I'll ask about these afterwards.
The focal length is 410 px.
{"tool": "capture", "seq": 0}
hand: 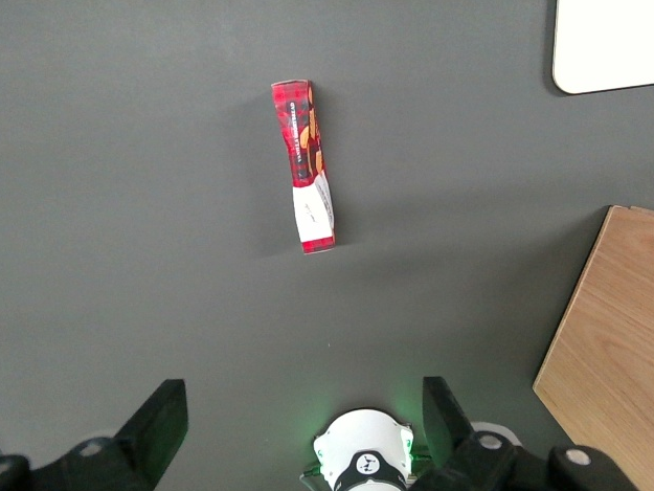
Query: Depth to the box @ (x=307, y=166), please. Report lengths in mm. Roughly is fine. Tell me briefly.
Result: The box @ (x=307, y=166) is at a depth of 492 millimeters.
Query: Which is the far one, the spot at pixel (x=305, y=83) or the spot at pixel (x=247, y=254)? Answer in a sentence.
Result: Looking at the spot at pixel (x=305, y=83) and the spot at pixel (x=247, y=254), the one further back is the spot at pixel (x=247, y=254).
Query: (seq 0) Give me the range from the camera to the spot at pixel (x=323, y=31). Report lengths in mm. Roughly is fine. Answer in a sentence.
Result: Relative to the camera, the spot at pixel (x=323, y=31) sits at a depth of 531 millimeters.
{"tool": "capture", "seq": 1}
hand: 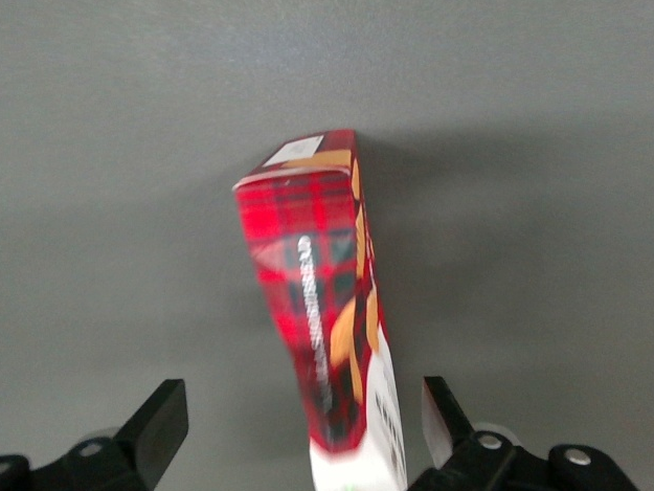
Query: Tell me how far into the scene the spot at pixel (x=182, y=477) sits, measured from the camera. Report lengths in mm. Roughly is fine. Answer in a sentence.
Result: Along the camera's viewing axis, the spot at pixel (x=182, y=477) is 322 millimeters out.
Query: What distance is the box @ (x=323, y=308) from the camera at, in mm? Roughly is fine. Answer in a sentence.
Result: Along the camera's viewing axis, the box @ (x=323, y=308) is 147 millimeters out.
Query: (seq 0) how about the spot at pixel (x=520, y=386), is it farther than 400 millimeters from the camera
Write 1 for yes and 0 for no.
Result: 1
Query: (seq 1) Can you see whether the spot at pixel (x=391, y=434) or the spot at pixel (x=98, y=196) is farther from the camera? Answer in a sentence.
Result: Looking at the spot at pixel (x=391, y=434) and the spot at pixel (x=98, y=196), the one further back is the spot at pixel (x=98, y=196).
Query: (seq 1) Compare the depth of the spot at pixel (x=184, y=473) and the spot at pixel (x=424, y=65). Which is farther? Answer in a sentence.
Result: Looking at the spot at pixel (x=184, y=473) and the spot at pixel (x=424, y=65), the one further back is the spot at pixel (x=184, y=473).
